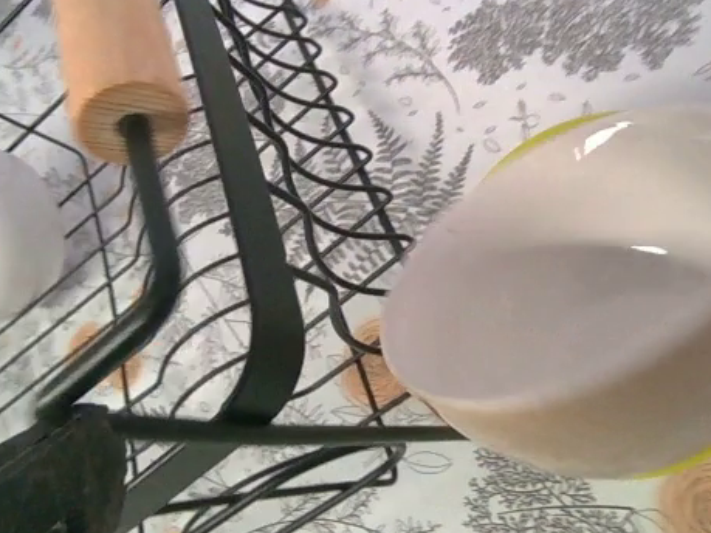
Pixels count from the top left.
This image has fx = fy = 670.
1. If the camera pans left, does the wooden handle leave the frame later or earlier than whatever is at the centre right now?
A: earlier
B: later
B
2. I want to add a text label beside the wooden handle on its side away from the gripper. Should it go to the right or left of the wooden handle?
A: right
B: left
B
